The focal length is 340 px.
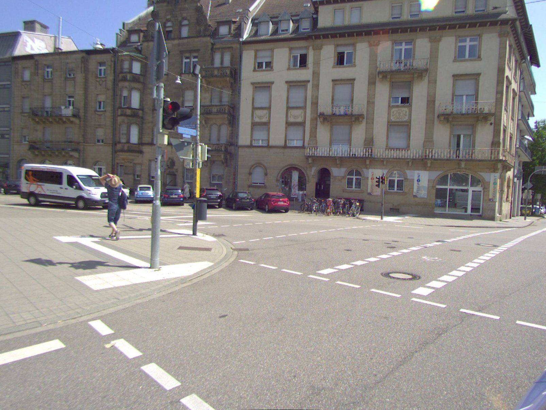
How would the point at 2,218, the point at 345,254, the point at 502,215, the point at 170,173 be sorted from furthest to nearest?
the point at 170,173
the point at 502,215
the point at 2,218
the point at 345,254

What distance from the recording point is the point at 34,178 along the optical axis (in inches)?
832

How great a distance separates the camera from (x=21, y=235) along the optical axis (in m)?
9.23

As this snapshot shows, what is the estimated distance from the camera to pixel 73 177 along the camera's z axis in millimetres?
20241

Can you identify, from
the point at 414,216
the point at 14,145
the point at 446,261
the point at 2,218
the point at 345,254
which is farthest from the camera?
the point at 14,145

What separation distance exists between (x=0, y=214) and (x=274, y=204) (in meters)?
16.0

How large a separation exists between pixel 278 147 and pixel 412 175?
12.2 metres

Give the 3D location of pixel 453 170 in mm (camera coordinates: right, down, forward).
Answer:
(14964, -2729, 27579)

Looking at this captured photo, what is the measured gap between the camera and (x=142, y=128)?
3685 cm

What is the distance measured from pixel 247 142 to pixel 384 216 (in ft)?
50.8

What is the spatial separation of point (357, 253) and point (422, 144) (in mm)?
22694

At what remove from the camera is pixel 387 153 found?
94.4 ft

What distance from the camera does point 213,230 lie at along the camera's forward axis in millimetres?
14062

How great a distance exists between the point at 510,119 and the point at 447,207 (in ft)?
31.0

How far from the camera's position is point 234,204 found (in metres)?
27.1

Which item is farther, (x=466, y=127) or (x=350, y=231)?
(x=466, y=127)

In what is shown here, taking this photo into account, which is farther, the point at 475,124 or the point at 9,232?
the point at 475,124

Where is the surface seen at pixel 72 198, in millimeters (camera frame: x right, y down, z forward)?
(-11697, -359, 20253)

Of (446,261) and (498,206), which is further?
(498,206)

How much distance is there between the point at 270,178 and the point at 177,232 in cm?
2051

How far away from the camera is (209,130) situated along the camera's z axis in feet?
113

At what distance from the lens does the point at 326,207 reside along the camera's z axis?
1053 inches

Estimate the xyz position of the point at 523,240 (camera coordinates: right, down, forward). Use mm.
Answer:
(10267, 1374, 13546)
